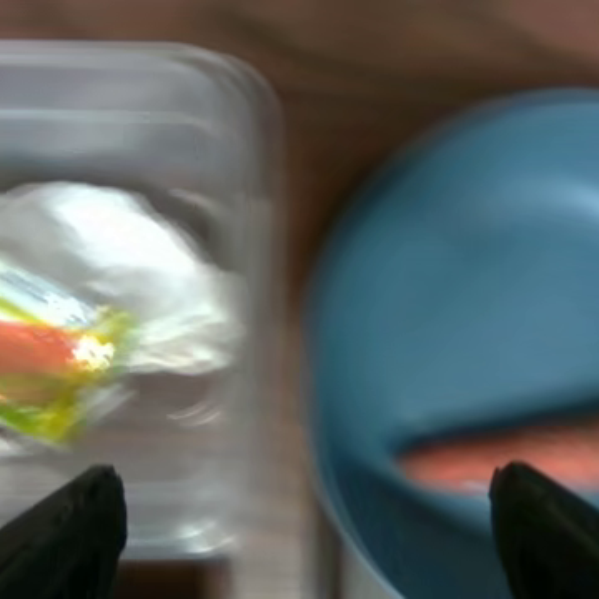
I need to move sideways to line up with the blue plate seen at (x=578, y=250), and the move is 11.9 cm to the right.
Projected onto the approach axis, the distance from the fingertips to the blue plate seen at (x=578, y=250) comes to 14.8 cm.
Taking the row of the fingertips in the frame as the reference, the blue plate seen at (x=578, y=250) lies above it.
